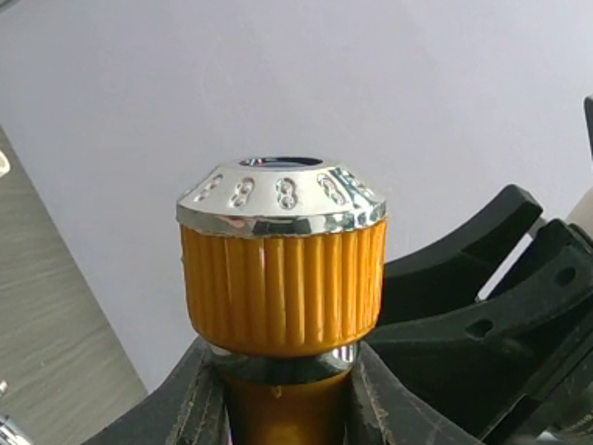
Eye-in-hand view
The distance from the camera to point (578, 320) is 19.8 centimeters.
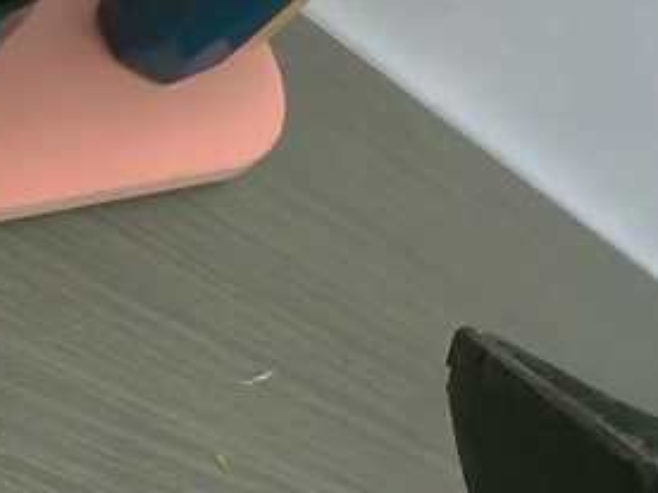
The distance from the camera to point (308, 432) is 48.7 centimeters.
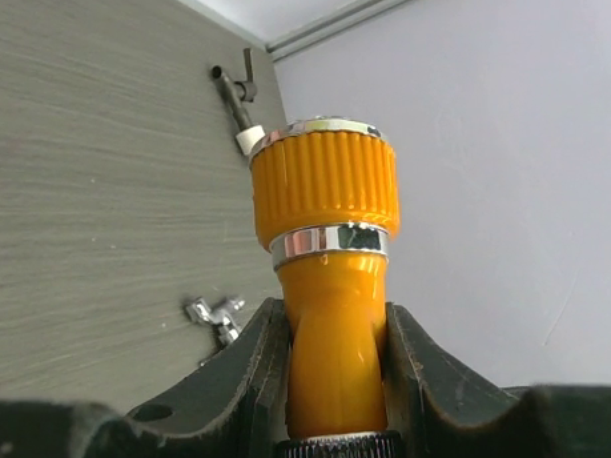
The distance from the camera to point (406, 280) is 82.6 centimeters.
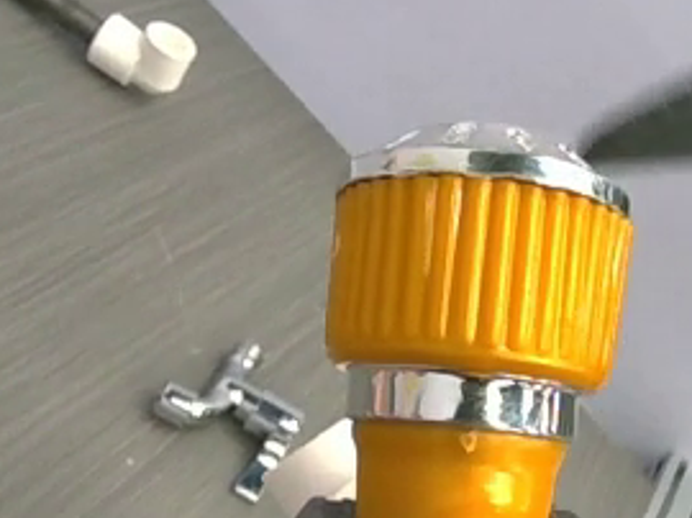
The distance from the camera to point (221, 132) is 77.0 centimeters.
